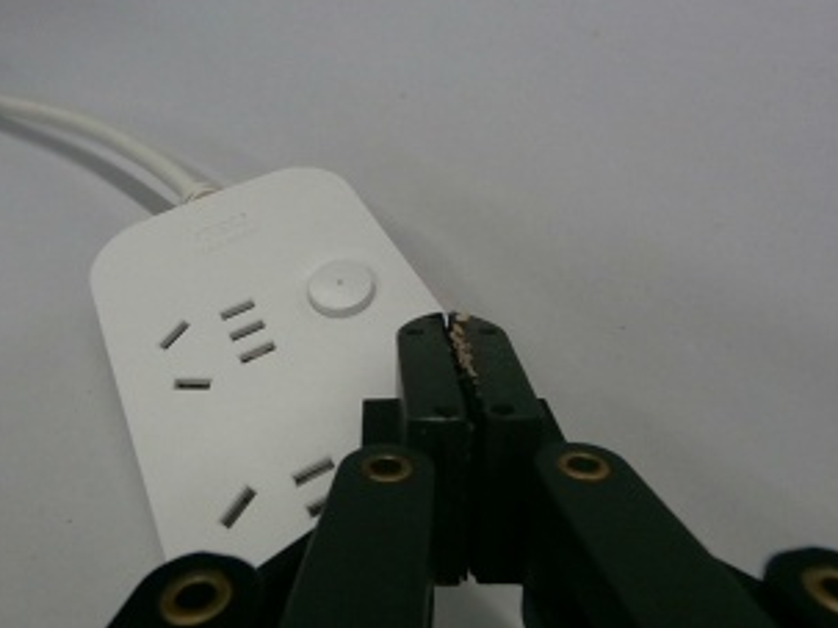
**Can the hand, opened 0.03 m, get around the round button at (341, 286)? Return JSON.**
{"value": true}

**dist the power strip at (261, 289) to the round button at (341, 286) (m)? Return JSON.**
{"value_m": 0.018}

